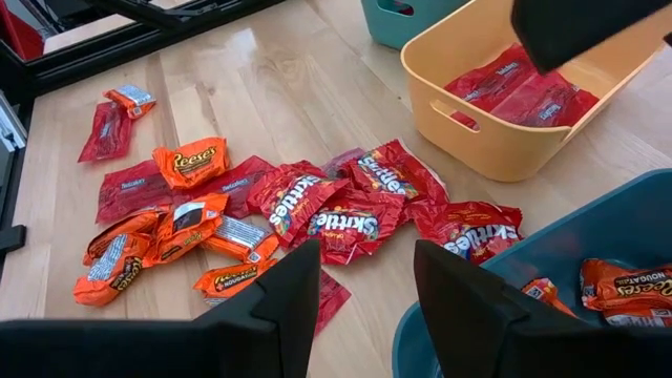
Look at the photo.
Question: Ranking the orange bin at pixel <505, 150> and the orange candy wrapper at pixel <190, 164> by distance from the camera, which comes out farther?
A. the orange bin B. the orange candy wrapper
Answer: B.

Question: The orange candy wrapper at pixel <190, 164> width?
A. 1.3in B. 2.4in
Answer: B.

Question: So how far away from us is the red packet at pixel <108, 143> in this picture?
A. 7.2in B. 3.3in C. 15.6in
Answer: C.

Question: I want to know how far the dark teal bin at pixel <395, 25> is from the camera.
A. 29.2in B. 14.9in C. 7.6in D. 3.9in
Answer: B.

